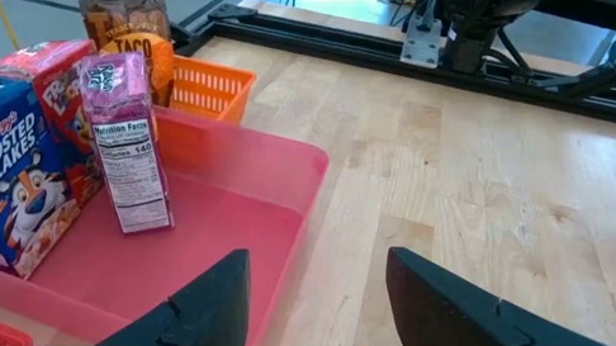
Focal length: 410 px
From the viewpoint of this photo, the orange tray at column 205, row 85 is 443 mm away.
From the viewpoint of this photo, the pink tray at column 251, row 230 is 342 mm away.
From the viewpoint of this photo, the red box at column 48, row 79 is 265 mm away.
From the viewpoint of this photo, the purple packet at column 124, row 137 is 253 mm away.
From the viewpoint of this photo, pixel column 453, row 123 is 509 mm away.
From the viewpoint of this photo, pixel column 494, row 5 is 515 mm away.
